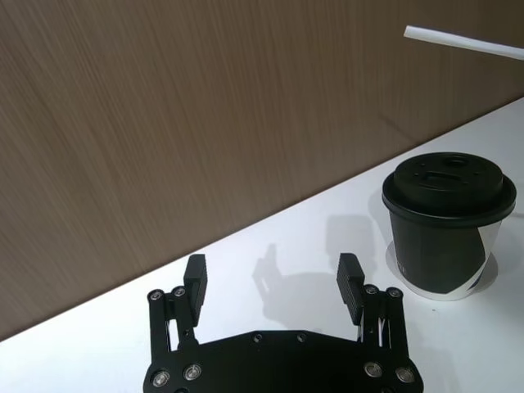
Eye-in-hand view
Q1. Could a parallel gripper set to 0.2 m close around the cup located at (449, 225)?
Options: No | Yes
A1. Yes

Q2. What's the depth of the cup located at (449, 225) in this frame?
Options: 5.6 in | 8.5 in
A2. 8.5 in

